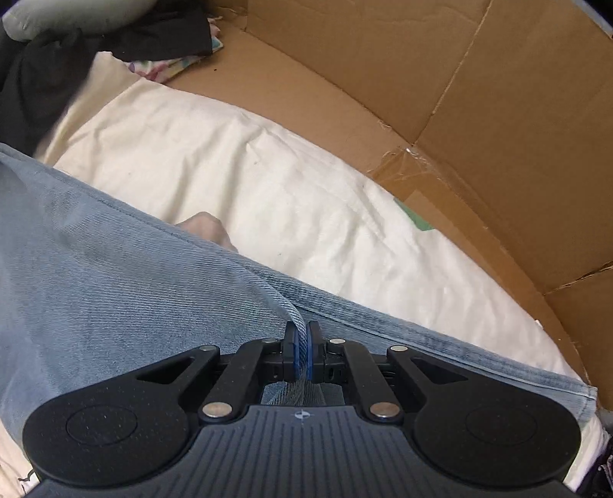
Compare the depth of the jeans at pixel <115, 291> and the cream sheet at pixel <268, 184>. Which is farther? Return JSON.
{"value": "cream sheet"}
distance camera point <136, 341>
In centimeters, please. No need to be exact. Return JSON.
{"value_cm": 14}
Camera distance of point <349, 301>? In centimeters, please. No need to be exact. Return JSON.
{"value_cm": 18}
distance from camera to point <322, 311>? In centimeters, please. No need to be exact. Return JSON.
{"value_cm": 17}
